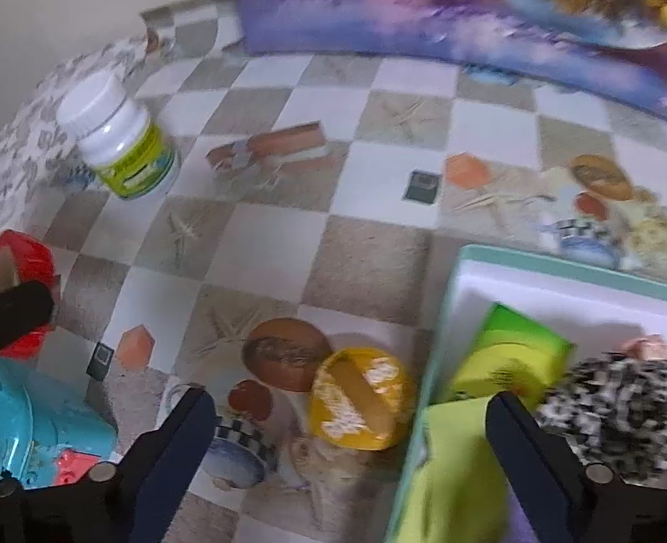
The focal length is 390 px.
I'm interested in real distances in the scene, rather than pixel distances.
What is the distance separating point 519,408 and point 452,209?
157mm

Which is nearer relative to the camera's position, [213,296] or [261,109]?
[213,296]

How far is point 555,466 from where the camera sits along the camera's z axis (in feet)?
0.218

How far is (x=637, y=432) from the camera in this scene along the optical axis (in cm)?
10.8

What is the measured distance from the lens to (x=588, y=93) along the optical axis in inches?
10.08

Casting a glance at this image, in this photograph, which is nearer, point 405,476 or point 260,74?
point 405,476

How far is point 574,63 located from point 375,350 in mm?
287

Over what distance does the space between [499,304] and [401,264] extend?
0.206 ft

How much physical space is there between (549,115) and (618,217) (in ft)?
0.322

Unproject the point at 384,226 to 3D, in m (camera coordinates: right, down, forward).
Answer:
(0.030, -0.027, 0.228)

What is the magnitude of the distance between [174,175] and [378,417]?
8.96 inches

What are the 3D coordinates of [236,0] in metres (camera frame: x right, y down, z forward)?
(-0.108, -0.295, 0.336)

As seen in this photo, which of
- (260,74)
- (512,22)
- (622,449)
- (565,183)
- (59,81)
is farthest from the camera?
(59,81)

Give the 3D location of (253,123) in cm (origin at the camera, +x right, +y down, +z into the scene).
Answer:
(-6.5, -11.9, 29.0)

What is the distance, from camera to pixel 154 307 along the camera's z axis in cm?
23.2

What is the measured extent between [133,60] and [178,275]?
14.23 inches

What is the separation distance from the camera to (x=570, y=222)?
208 millimetres

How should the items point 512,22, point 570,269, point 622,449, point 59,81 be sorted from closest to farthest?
point 622,449
point 570,269
point 512,22
point 59,81

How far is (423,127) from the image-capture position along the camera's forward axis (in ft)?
0.847

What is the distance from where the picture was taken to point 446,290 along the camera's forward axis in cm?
20.4

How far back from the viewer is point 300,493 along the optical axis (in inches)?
6.74

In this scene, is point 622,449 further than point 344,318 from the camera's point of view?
No

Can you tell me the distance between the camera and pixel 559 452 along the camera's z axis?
2.77 inches
